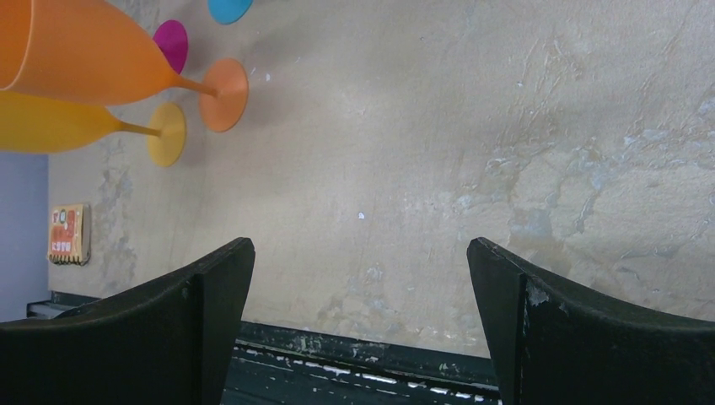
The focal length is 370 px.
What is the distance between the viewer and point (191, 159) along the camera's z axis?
397mm

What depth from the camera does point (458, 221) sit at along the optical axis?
0.251 m

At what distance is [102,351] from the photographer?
64 millimetres

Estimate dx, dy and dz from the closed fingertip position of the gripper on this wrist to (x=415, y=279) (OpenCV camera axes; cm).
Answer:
(3.9, 3.6, 11.7)

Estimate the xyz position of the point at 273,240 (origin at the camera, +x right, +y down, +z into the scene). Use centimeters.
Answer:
(-8.3, 2.9, 33.5)

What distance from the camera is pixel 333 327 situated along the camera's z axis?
0.989 ft

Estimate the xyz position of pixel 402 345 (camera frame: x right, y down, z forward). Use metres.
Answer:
(0.028, 0.101, 0.270)

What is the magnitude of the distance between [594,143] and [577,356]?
17.7cm

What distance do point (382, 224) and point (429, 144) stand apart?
0.227 ft

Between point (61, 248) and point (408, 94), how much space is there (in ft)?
1.819

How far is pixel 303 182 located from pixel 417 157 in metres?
0.107

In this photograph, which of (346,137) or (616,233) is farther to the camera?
(346,137)

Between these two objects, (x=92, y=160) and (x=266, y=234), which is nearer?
(x=266, y=234)

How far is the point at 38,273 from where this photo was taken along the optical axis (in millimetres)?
596

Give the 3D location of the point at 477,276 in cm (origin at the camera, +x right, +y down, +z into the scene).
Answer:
(4.4, 2.6, 14.1)

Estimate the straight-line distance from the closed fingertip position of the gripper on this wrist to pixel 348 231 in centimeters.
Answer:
14.6

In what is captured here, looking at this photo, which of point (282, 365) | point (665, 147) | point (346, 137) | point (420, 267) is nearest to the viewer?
point (665, 147)

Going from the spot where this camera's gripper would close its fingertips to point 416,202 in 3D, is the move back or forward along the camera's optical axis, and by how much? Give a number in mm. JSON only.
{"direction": "forward", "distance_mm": 117}

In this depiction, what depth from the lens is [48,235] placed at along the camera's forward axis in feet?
1.988

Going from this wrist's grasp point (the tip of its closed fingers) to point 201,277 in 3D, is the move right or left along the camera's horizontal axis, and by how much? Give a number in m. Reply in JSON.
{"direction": "left", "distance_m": 0.044}

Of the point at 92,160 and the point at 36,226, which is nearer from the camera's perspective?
the point at 92,160

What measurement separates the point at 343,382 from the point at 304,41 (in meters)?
0.290

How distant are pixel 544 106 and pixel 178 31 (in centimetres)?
39.6

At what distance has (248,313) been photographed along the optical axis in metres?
0.351

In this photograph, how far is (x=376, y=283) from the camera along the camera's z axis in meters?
0.282

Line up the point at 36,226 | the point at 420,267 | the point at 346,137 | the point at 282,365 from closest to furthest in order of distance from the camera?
the point at 420,267, the point at 346,137, the point at 282,365, the point at 36,226

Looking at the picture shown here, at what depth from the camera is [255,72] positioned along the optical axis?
13.79 inches
